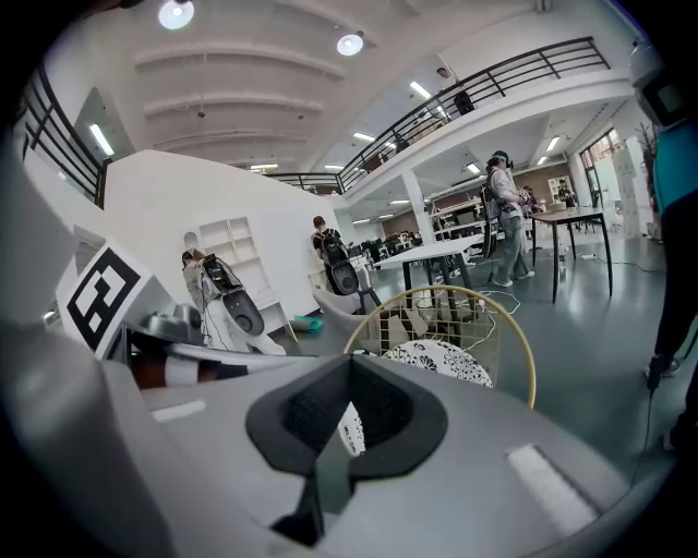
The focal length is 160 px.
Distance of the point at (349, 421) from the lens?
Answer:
37.7cm.
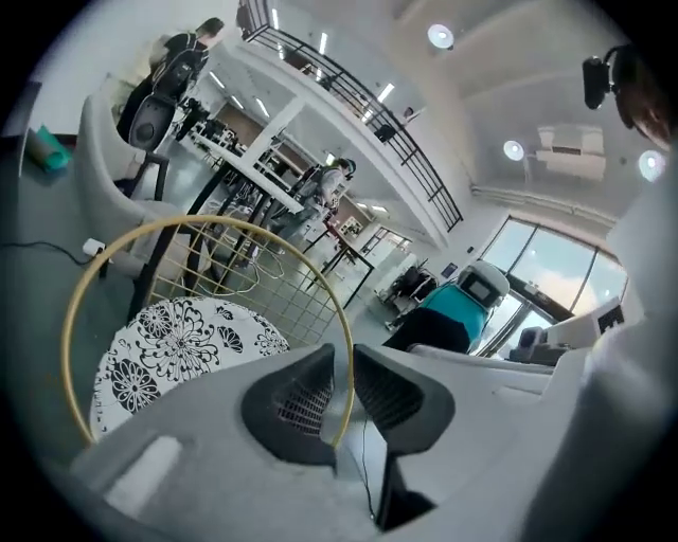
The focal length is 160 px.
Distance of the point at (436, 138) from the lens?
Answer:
327.4cm.
